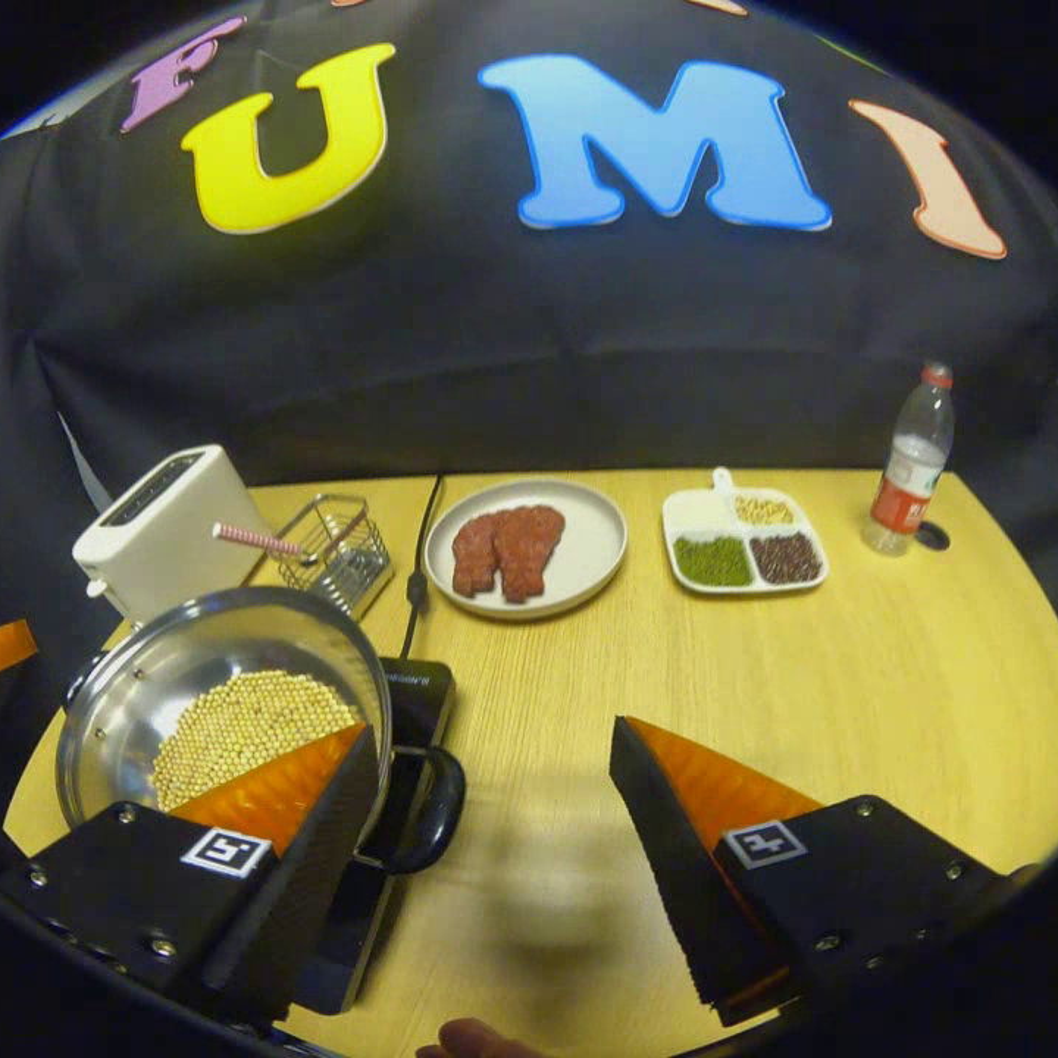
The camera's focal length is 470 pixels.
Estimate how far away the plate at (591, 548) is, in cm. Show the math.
Physical size ≈ 20.5 cm
Edge pixels: (425, 549), (625, 549)
Size in the image = 625 - 425 = 200 px
Distance = focal length × physical size / size in the image = 470 × 20.5 / 200 = 48.2 cm
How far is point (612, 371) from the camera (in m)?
0.49
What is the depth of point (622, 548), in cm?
42.7
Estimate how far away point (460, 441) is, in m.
0.60
